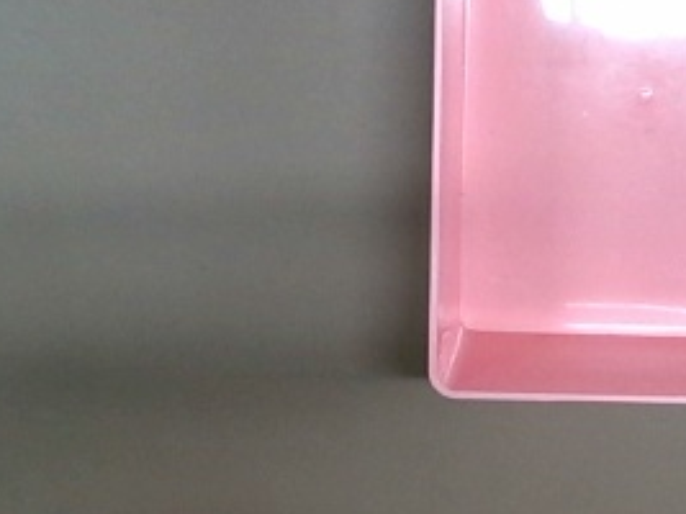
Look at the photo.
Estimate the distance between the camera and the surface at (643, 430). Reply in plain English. The estimated depth of the surface at (643, 430) from the camera is 62.2 centimetres.
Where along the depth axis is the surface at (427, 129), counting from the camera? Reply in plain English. The range from the camera to the surface at (427, 129) is 60.7 centimetres.
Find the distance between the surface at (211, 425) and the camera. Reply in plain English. The depth at the surface at (211, 425) is 67.0 centimetres.
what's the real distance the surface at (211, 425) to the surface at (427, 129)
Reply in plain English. The actual distance between the surface at (211, 425) and the surface at (427, 129) is close to 23.8 centimetres.
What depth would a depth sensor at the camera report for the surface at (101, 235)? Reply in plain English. Relative to the camera, the surface at (101, 235) sits at a depth of 65.6 centimetres.
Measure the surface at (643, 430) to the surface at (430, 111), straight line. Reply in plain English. Measured in 3D, the distance from the surface at (643, 430) to the surface at (430, 111) is 24.5 centimetres.
